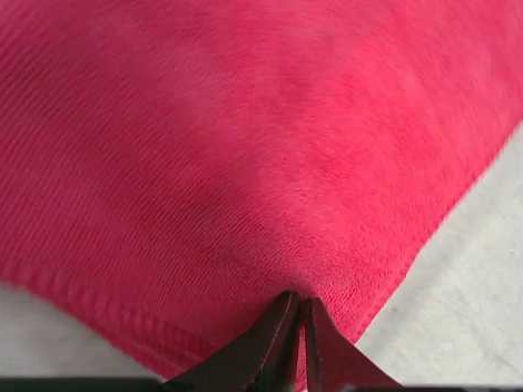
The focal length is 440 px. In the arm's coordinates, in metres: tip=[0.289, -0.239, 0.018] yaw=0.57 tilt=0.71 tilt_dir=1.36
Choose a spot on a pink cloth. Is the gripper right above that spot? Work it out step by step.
Pink cloth: pixel (187, 152)
Spot straight below the gripper: (297, 302)
Gap right in the picture: about -0.032 m
Gap up in the picture: about 0.054 m
Picture right, in the arm's axes = (cos(yaw), sin(yaw)) = (cos(0.57), sin(0.57)) = (0.842, 0.540)
Picture up, in the arm's axes = (-sin(yaw), cos(yaw)) = (-0.540, 0.842)
Move = gap right * picture right + gap up * picture up = -0.032 * (0.842, 0.540) + 0.054 * (-0.540, 0.842) = (-0.056, 0.028) m
Target = tip + move = (0.289, -0.239) + (-0.056, 0.028) = (0.233, -0.211) m
Length of the move = sqrt((-0.056)^2 + 0.028^2) = 0.063 m
Lined up (within 0.02 m)? 0.063 >= 0.02, so no
